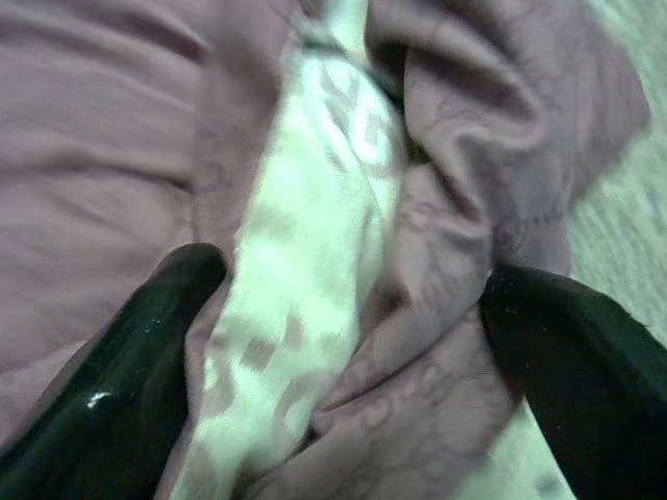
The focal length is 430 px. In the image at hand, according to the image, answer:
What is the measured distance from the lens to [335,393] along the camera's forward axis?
0.079m

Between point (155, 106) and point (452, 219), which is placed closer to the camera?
point (452, 219)

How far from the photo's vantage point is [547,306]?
76 mm

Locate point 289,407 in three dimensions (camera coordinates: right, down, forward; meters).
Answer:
(-0.008, 0.028, 0.074)

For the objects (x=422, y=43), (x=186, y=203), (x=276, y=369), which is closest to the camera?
(x=276, y=369)

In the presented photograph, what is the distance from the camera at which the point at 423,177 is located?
0.092 meters

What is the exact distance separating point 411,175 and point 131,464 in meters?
0.074

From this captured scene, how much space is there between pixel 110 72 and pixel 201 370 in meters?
0.128

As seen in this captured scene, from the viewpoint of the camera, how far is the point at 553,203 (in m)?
0.100

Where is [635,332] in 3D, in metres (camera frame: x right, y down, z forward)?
(0.047, 0.013, 0.066)

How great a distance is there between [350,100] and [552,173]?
0.163 feet

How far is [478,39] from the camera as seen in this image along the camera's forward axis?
0.306ft

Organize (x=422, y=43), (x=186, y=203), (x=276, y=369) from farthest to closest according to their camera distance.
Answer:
(x=186, y=203) → (x=422, y=43) → (x=276, y=369)

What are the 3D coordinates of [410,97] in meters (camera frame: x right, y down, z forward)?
(0.017, -0.035, 0.097)

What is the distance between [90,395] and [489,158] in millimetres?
82

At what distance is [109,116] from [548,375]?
141 millimetres

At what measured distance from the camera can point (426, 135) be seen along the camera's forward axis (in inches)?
3.63

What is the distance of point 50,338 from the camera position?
0.088 m

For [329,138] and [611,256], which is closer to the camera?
[329,138]

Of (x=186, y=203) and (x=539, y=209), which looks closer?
(x=539, y=209)

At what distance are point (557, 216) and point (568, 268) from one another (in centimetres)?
1.9

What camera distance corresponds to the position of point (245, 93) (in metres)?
0.122

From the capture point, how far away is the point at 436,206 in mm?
89
